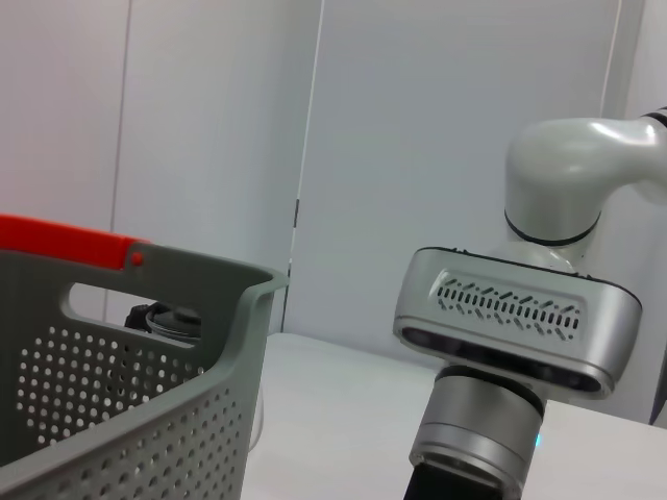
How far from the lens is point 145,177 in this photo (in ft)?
2.054

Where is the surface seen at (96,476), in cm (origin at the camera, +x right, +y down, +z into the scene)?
(-8.2, 8.0, 22.8)

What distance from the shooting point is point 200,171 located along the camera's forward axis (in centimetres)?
71.1

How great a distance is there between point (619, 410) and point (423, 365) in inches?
10.95

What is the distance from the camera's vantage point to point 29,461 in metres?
0.195

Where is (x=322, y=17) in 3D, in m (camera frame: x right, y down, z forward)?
(-0.005, -0.339, 0.915)

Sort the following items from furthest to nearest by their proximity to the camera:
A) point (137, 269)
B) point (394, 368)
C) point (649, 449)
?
point (394, 368) > point (649, 449) > point (137, 269)

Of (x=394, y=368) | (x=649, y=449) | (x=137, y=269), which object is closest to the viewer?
(x=137, y=269)

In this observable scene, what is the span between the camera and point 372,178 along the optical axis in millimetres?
915

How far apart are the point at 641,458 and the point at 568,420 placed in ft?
0.325

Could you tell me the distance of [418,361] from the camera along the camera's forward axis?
913 mm

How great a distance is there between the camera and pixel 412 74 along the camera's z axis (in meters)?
0.883

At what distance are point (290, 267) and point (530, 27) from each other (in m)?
0.469

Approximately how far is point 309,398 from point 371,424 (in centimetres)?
8.5

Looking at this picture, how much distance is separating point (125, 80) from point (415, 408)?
1.497ft

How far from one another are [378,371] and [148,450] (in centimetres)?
60.1

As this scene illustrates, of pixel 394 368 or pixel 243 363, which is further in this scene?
pixel 394 368

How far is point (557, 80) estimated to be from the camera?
0.825 meters

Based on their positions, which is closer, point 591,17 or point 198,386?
point 198,386

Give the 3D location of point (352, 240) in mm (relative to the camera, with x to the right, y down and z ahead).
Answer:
(39, -20, 933)

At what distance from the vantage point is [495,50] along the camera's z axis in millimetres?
845

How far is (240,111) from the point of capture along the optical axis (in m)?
0.767
